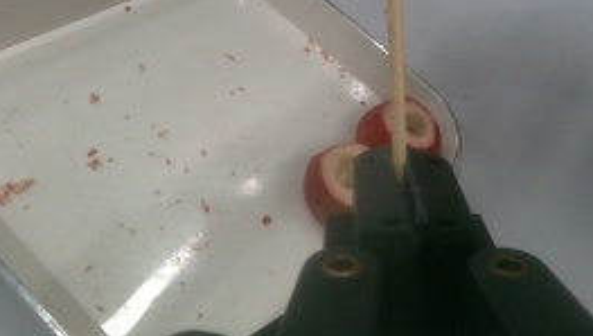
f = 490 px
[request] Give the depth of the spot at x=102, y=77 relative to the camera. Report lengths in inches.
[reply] 7.2 inches.
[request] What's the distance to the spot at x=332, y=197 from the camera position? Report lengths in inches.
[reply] 6.1 inches.
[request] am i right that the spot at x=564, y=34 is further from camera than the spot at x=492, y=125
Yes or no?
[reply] Yes.
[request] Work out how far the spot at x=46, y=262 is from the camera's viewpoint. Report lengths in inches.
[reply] 5.7 inches.
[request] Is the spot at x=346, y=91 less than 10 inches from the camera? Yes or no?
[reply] Yes.
